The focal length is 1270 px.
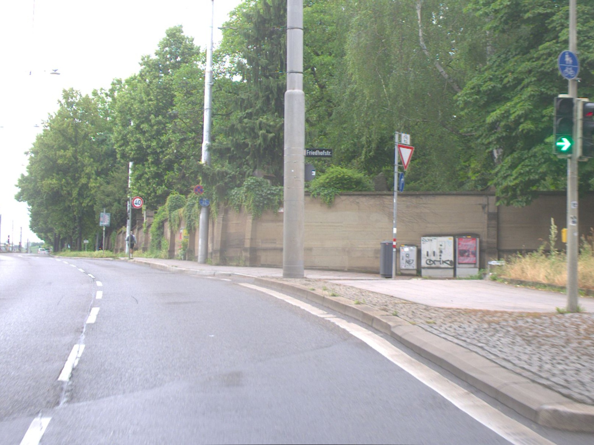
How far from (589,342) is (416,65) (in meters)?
31.8

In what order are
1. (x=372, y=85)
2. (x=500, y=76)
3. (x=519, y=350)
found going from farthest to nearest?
(x=372, y=85) > (x=500, y=76) > (x=519, y=350)

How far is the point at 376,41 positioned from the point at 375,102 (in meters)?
2.39

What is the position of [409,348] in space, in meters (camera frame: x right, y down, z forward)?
(1.15, 1.28, 13.03)

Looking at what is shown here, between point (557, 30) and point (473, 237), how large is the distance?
24.7 feet

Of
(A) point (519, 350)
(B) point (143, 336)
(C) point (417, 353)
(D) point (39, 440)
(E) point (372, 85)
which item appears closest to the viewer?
(D) point (39, 440)

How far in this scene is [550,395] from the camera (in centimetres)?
912

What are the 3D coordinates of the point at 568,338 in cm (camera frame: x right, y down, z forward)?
(267, 113, 1248)

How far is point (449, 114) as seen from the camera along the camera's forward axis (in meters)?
44.2

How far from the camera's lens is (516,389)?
375 inches

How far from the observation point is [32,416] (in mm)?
9103

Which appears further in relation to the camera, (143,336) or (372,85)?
(372,85)

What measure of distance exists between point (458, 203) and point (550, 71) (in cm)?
754

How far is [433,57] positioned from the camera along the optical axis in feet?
144

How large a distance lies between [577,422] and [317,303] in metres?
11.2

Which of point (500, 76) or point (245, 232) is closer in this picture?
point (500, 76)

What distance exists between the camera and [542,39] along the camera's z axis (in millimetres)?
40394

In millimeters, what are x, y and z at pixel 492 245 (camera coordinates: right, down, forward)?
(6812, 785, 44350)

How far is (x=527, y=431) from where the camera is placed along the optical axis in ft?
27.6

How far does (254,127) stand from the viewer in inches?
1926

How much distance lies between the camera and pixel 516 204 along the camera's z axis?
44259 millimetres

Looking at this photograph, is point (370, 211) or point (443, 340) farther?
point (370, 211)

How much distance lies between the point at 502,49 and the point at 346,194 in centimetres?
773
